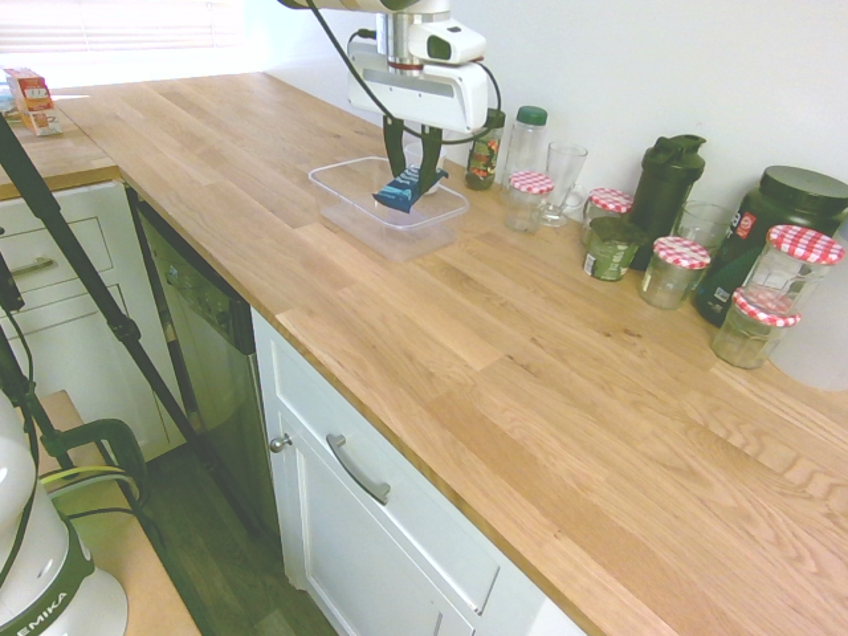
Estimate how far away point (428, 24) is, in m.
0.58
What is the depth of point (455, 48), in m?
0.56
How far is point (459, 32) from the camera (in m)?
0.58
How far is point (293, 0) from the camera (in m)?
0.55
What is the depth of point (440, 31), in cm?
57.2
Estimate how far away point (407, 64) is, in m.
0.61
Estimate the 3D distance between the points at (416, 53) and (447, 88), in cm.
5.2
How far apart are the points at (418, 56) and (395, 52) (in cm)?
2.8
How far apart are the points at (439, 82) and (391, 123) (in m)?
0.10
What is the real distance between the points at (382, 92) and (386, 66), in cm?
3.1
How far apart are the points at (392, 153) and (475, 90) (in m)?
0.16
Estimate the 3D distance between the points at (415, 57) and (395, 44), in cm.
2.8
